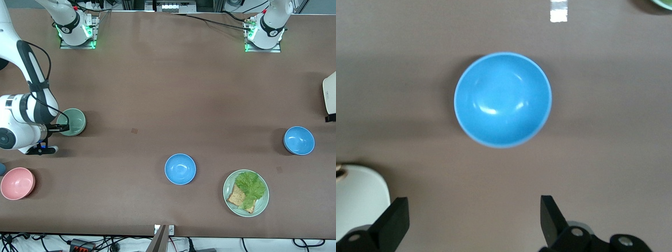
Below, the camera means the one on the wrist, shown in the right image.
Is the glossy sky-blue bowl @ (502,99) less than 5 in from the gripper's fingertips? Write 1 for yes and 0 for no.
0
